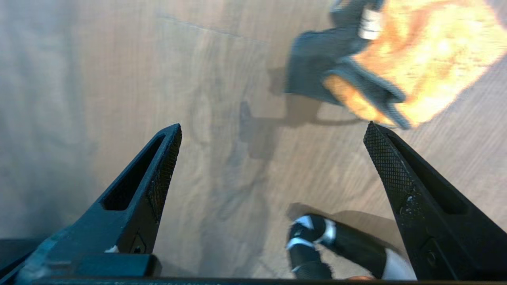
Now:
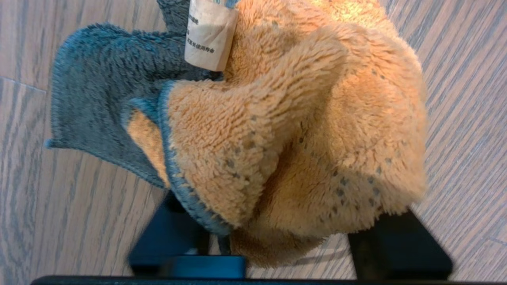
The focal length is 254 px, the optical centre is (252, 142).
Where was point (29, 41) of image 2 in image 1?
[274, 26]
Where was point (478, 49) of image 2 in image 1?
out of view
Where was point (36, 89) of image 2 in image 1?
[273, 47]
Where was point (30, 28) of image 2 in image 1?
[275, 20]
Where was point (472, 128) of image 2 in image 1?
out of view
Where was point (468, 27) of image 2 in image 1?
out of view
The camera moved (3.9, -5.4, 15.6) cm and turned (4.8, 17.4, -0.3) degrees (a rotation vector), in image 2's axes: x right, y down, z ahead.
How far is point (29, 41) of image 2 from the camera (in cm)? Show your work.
Match in image 1: (274, 26)
Lens distortion: small
Corrected for the turn = (274, 26) rotated by (-4.8, -17.4, 0.3) degrees = (197, 49)
Disparity in x = 197 - 29 = 168 px
Pixels from centre = 197 - 252 = -55 px
Depth = (focal length × move right - pixels from centre × move ahead) / disparity = (254 × 3.9 - (-55) × 15.6) / 168 = (990.6 - (-858)) / 168 = 1848.6 / 168 = 11.0 cm
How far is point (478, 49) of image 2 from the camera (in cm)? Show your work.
Match in image 1: out of view, so can't triangulate
Depth by eye ≈ 11.4 cm
